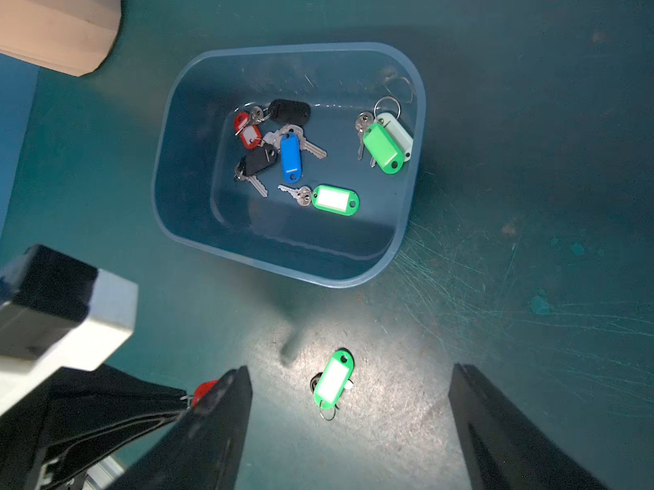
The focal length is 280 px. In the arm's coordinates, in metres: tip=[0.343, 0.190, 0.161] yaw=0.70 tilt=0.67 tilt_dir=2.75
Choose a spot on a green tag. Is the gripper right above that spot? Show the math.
Green tag: pixel (338, 371)
Spot straight below the gripper: (411, 322)
Error right in the picture ≈ -0.064 m
Error up in the picture ≈ -0.044 m
Picture right, in the arm's axes = (cos(yaw), sin(yaw)) = (cos(0.70), sin(0.70)) = (0.765, 0.644)
Picture up, in the arm's axes = (-sin(yaw), cos(yaw)) = (-0.644, 0.765)
Move = error right · picture right + error up · picture up = -0.064 · (0.765, 0.644) + (-0.044) · (-0.644, 0.765) = (-0.021, -0.075) m
New position = tip + move = (0.343, 0.190) + (-0.021, -0.075) = (0.322, 0.115) m
Distance to move = √((-0.021)² + (-0.075)²) = 0.078 m
Lined up (within 0.02 m)? 0.078 ≥ 0.02, so no
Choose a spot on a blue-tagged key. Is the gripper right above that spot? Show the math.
Blue-tagged key: pixel (289, 147)
Spot straight below the gripper: (411, 322)
Error right in the picture ≈ -0.118 m
Error up in the picture ≈ 0.158 m
Picture right, in the arm's axes = (cos(yaw), sin(yaw)) = (cos(0.70), sin(0.70)) = (0.765, 0.644)
Picture up, in the arm's axes = (-sin(yaw), cos(yaw)) = (-0.644, 0.765)
Move = error right · picture right + error up · picture up = -0.118 · (0.765, 0.644) + 0.158 · (-0.644, 0.765) = (-0.192, 0.045) m
New position = tip + move = (0.343, 0.190) + (-0.192, 0.045) = (0.151, 0.235) m
Distance to move = √((-0.192)² + 0.045²) = 0.197 m
Lined up (within 0.02 m)? 0.197 ≥ 0.02, so no
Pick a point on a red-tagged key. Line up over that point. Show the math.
Red-tagged key: pixel (251, 136)
Spot straight below the gripper: (411, 322)
Error right in the picture ≈ -0.168 m
Error up in the picture ≈ 0.177 m
Picture right, in the arm's axes = (cos(yaw), sin(yaw)) = (cos(0.70), sin(0.70)) = (0.765, 0.644)
Picture up, in the arm's axes = (-sin(yaw), cos(yaw)) = (-0.644, 0.765)
Move = error right · picture right + error up · picture up = -0.168 · (0.765, 0.644) + 0.177 · (-0.644, 0.765) = (-0.243, 0.027) m
New position = tip + move = (0.343, 0.190) + (-0.243, 0.027) = (0.100, 0.217) m
Distance to move = √((-0.243)² + 0.027²) = 0.244 m
Already lined up (within 0.02 m)? 0.244 ≥ 0.02, so no
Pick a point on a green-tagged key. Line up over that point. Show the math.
Green-tagged key: pixel (332, 199)
Spot straight below the gripper: (411, 322)
Error right in the picture ≈ -0.070 m
Error up in the picture ≈ 0.103 m
Picture right, in the arm's axes = (cos(yaw), sin(yaw)) = (cos(0.70), sin(0.70)) = (0.765, 0.644)
Picture up, in the arm's axes = (-sin(yaw), cos(yaw)) = (-0.644, 0.765)
Move = error right · picture right + error up · picture up = -0.070 · (0.765, 0.644) + 0.103 · (-0.644, 0.765) = (-0.120, 0.034) m
New position = tip + move = (0.343, 0.190) + (-0.120, 0.034) = (0.223, 0.224) m
Distance to move = √((-0.120)² + 0.034²) = 0.125 m
Already lined up (within 0.02 m)? 0.125 ≥ 0.02, so no
